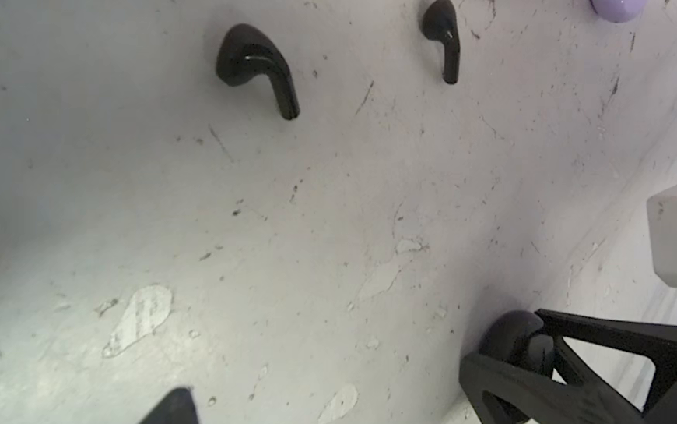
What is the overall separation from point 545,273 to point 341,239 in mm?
150

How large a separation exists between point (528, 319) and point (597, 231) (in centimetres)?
10.1

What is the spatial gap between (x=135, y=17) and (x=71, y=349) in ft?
0.255

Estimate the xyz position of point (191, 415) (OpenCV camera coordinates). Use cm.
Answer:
(-2.5, 3.2, 10.3)

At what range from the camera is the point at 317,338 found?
0.192m

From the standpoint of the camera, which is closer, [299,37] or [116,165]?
[116,165]

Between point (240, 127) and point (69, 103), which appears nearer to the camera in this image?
point (69, 103)

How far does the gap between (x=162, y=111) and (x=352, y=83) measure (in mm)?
65

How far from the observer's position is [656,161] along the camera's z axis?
370mm

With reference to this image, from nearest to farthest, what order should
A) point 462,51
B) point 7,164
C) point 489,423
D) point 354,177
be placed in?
point 7,164 < point 354,177 < point 462,51 < point 489,423

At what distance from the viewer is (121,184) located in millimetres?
141

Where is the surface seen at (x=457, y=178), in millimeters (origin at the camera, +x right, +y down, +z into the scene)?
(52, -14, 224)

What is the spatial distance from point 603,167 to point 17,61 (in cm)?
30.5

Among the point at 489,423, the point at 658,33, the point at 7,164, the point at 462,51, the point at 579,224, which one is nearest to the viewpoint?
the point at 7,164

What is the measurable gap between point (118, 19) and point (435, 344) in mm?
172

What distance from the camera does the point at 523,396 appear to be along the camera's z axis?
21.3cm

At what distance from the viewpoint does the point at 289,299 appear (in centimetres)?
18.1

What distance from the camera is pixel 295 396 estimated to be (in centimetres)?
19.1

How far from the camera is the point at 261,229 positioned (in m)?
0.169

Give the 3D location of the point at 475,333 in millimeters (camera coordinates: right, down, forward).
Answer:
(65, 52, 253)

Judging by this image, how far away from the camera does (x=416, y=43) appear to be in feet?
0.634

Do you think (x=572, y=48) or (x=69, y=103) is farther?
(x=572, y=48)

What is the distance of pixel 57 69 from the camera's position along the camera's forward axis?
126 mm
